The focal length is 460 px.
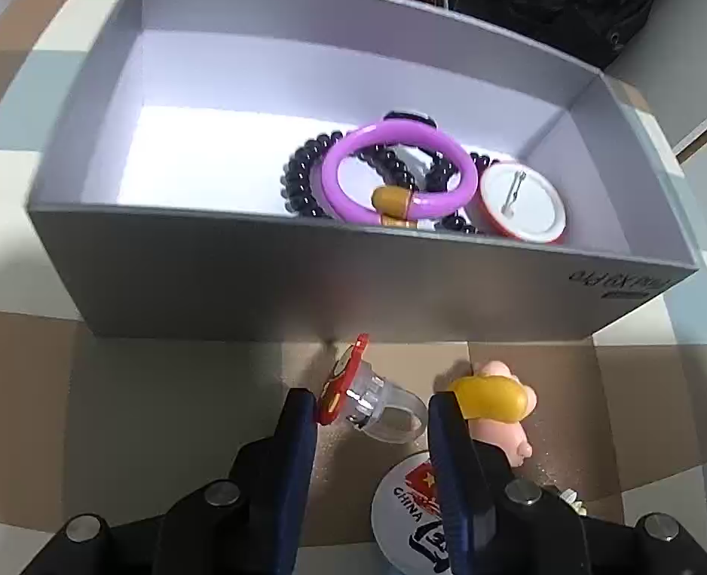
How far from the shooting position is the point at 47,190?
7.3cm

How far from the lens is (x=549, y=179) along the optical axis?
19.0 cm

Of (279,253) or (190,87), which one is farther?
(190,87)

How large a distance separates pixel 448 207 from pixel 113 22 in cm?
11.1

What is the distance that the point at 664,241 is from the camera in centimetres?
13.1

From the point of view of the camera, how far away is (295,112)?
17.0 cm

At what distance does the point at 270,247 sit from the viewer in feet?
0.286

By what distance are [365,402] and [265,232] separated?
0.191 ft

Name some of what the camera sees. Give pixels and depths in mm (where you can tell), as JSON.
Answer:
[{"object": "grey box", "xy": [356, 292], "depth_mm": 108}, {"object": "round white badge", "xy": [521, 205], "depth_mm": 174}, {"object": "round China badge", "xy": [420, 507], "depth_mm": 116}, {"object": "purple bracelet", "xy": [405, 167]}]

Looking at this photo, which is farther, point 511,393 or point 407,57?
point 407,57

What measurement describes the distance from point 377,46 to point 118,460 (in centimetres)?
15.3

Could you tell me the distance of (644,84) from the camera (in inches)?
15.73

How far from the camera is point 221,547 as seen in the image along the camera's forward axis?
2.61 inches

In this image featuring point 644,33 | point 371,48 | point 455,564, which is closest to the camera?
point 455,564

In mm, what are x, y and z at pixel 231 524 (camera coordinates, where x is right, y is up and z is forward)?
(-21, -41, 71)

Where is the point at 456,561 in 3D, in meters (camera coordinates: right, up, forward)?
(0.018, -0.049, 0.071)

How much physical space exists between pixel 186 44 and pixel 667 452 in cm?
24.7

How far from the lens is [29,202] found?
0.218ft
